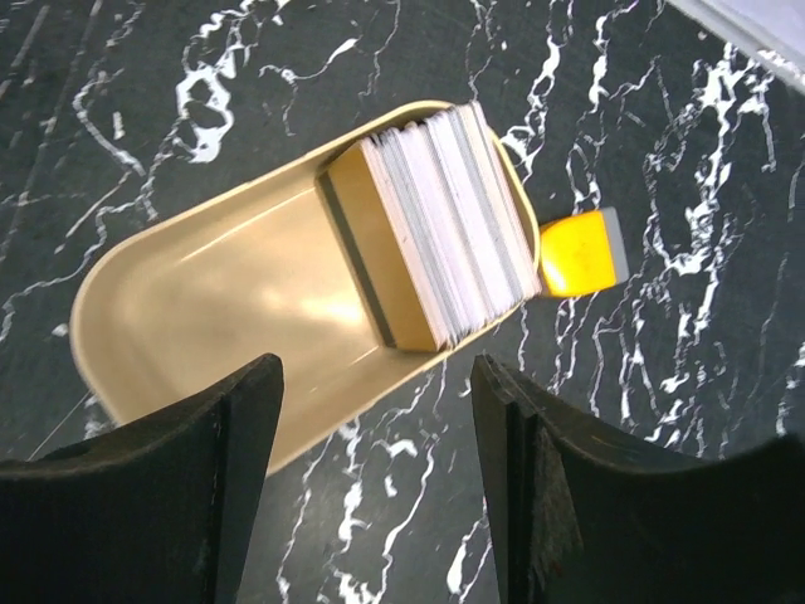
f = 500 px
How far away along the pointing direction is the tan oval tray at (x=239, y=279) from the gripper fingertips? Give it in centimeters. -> It's 6.9 centimeters.
